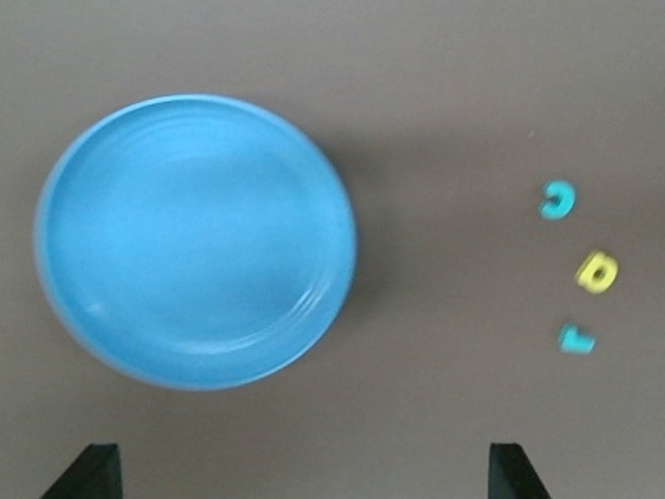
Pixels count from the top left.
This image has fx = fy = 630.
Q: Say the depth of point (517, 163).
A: 42 centimetres
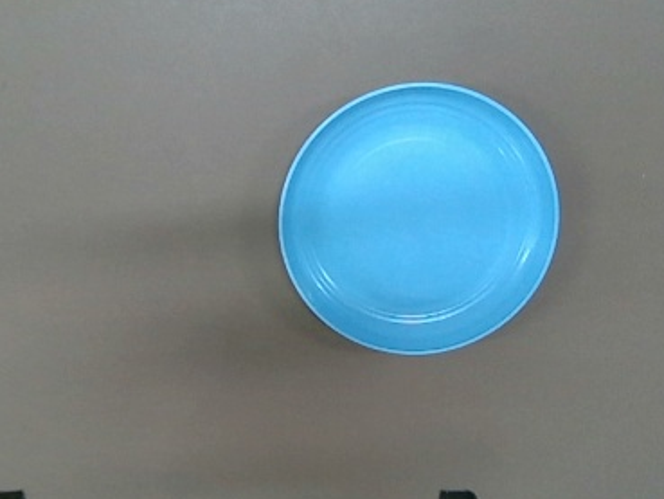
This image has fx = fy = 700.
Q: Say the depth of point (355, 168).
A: 51 centimetres
